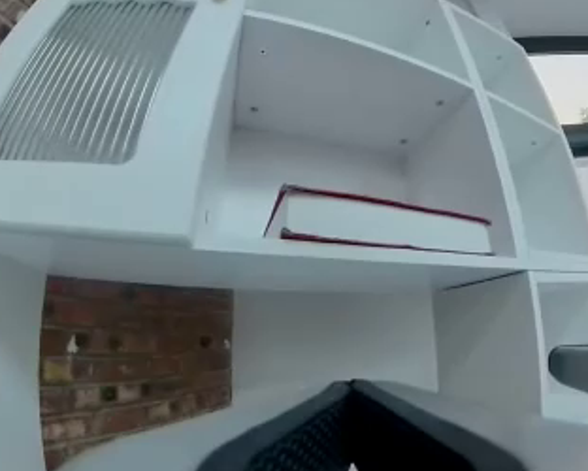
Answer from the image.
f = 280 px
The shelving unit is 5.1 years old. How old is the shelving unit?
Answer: 5.1 years
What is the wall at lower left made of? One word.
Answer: Brick
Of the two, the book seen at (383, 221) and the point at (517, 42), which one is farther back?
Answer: point at (517, 42)
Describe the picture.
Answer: A red-covered book lies flat in a white shelving unit, with a ribbed panel at upper left, a brick wall below it and a black gripper at the bottom.
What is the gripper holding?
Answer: Nothing that can be seen
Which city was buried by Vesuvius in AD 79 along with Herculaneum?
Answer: Pompeii
